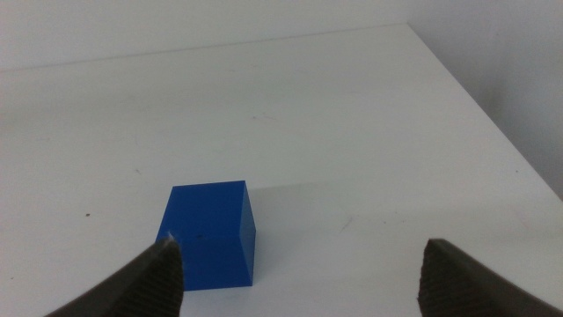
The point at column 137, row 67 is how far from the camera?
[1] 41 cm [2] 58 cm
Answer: 2
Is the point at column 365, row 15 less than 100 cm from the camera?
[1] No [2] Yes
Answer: 2
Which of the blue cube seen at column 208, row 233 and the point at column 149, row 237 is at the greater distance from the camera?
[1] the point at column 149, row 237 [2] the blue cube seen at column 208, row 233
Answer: 1
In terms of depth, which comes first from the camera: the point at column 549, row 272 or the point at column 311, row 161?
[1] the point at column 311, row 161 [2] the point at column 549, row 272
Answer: 2
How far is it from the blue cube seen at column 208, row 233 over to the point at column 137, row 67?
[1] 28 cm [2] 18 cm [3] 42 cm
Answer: 3
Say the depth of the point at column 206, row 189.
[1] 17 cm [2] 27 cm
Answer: 2
